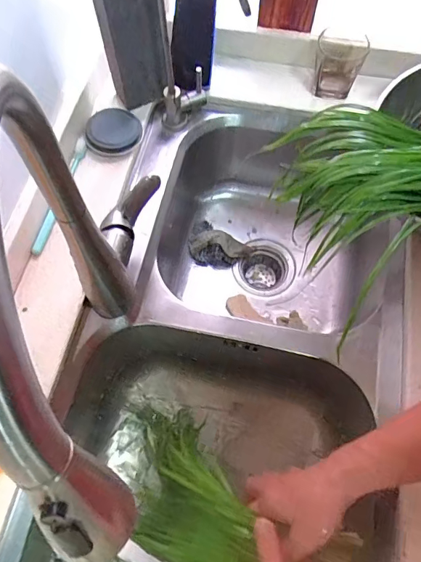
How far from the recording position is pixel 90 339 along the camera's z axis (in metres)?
0.551

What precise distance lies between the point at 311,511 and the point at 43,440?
342 mm

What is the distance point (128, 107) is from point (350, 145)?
351mm

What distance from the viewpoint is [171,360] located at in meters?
0.680

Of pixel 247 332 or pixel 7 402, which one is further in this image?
pixel 247 332

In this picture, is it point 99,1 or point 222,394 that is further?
point 222,394

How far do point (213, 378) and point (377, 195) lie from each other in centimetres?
36.2

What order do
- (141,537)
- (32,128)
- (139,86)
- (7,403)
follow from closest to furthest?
1. (7,403)
2. (32,128)
3. (141,537)
4. (139,86)

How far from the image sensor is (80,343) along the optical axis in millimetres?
545

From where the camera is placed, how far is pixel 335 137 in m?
0.528

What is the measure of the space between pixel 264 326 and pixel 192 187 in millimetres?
363

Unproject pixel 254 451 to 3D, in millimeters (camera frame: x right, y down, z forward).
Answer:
(60, 235, 612)

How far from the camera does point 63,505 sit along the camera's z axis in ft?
0.651

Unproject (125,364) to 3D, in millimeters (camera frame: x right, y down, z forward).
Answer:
(-129, 126, 659)

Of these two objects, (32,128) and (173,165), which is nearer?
(32,128)

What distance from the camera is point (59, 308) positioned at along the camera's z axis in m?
0.538

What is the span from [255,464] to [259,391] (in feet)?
0.341

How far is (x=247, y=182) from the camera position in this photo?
81.4 cm

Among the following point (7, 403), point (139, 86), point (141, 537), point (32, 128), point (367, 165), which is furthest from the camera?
point (139, 86)

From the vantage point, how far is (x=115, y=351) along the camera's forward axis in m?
0.650

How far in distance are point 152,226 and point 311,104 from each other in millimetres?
340

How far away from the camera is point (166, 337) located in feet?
2.190

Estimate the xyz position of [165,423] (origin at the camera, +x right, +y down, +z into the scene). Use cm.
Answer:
(-6.7, 20.9, 64.5)
